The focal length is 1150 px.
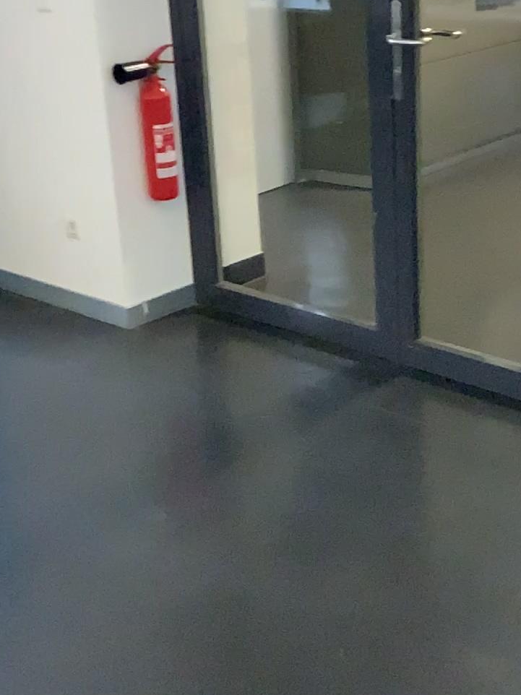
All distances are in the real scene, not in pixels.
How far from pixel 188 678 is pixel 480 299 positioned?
2.13 metres

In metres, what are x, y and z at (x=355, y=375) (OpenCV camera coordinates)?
(0.30, 0.09, 3.59)

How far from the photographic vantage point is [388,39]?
3299mm

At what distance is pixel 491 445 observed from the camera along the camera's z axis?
10.2 feet

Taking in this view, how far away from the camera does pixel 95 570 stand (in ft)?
8.83

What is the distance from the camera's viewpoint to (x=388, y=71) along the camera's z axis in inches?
131

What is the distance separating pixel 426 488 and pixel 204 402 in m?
0.83

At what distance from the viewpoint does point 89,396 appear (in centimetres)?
357

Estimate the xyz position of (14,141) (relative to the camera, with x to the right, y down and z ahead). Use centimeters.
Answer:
(-91, -76, 427)

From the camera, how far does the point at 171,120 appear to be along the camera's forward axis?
13.1ft

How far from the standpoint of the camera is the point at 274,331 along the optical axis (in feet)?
12.8

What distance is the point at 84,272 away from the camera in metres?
4.17

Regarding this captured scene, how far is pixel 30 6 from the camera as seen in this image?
3950 mm

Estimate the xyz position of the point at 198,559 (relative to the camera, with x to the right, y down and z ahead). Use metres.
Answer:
(-0.14, 0.48, 2.70)
